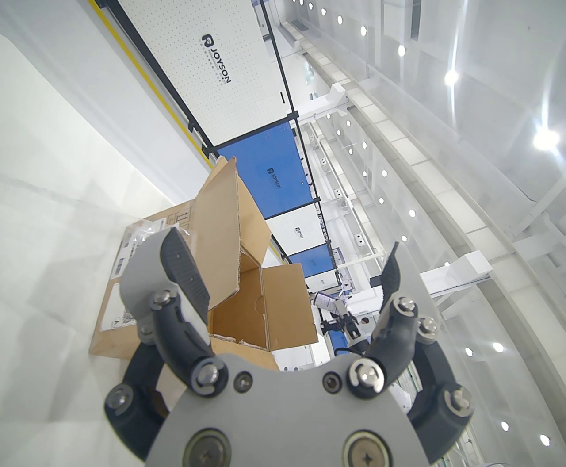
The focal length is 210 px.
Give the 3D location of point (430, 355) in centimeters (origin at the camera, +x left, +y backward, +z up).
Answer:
(-5.3, -7.5, -4.5)

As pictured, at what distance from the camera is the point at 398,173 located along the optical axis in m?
6.446

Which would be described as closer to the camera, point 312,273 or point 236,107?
point 236,107

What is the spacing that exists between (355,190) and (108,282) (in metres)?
8.452

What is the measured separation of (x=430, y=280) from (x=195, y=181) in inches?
224.25

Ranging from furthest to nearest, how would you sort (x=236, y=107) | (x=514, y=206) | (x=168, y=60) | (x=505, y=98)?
(x=514, y=206) > (x=505, y=98) > (x=236, y=107) > (x=168, y=60)

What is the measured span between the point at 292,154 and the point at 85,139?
2463 mm

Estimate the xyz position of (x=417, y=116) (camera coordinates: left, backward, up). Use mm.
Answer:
(-3659, -5848, 3341)

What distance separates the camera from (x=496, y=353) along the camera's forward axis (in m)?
4.806

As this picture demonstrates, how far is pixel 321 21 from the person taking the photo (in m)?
7.751

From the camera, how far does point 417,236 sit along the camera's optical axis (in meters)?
6.326

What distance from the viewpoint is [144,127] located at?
155.2 cm

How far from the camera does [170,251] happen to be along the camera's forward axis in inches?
3.71

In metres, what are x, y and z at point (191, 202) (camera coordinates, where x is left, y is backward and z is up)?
(0.180, -0.386, 0.057)

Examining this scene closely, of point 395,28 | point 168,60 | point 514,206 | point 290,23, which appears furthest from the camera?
point 290,23

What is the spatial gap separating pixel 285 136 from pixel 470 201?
538.3 centimetres

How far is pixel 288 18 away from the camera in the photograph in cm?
788.6

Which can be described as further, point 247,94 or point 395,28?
point 395,28

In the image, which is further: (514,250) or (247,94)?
(514,250)

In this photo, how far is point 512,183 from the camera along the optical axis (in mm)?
4260

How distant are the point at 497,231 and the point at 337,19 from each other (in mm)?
8527

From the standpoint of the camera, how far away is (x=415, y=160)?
5.941m

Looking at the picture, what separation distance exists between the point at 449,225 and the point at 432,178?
4.405 ft
